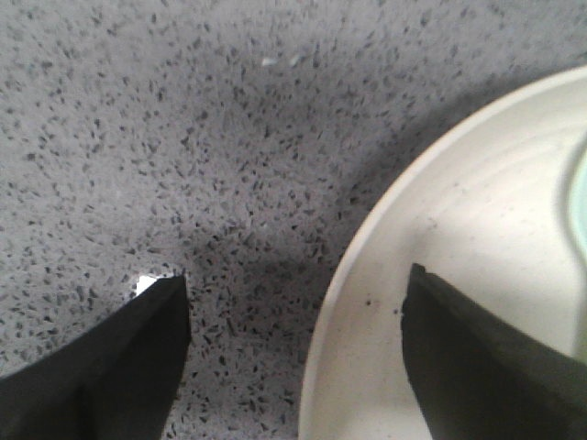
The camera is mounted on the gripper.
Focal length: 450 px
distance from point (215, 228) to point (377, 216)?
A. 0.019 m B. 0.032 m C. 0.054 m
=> C
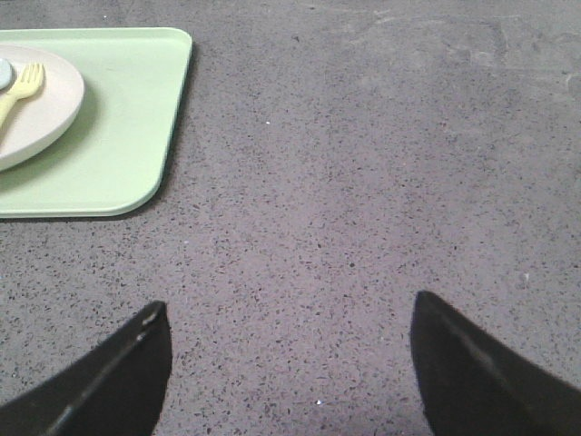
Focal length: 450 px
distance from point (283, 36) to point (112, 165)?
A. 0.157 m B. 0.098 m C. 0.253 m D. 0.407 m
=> C
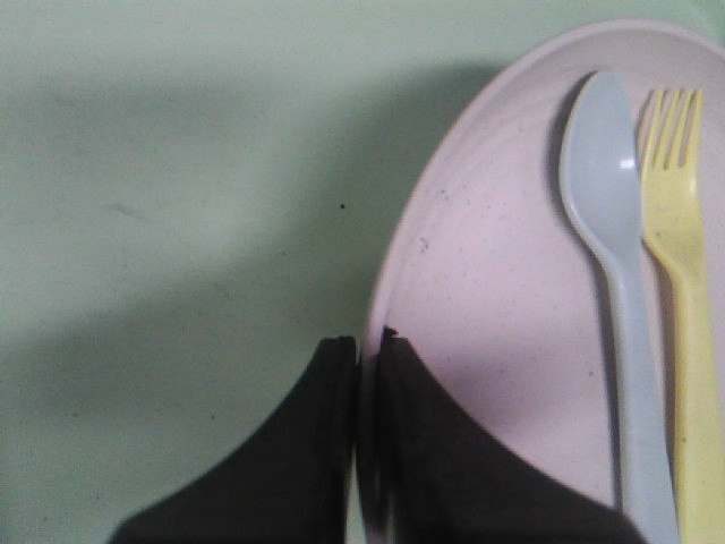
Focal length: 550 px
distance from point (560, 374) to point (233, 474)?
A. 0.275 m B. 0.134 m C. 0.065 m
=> B
